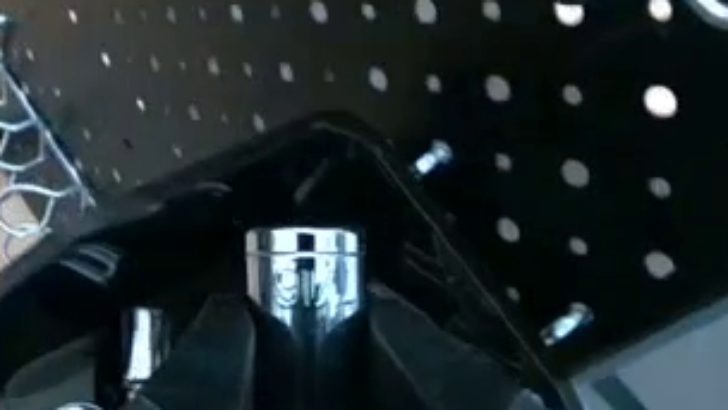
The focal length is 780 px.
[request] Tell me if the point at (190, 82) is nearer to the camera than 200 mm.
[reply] Nope.
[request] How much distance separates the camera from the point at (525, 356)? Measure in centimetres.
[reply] 18.8 cm.
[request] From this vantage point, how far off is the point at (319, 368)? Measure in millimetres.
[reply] 101 mm.
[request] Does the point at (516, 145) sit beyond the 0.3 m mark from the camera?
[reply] Nope.
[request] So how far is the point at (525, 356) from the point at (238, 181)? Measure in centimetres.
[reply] 7.8 cm.
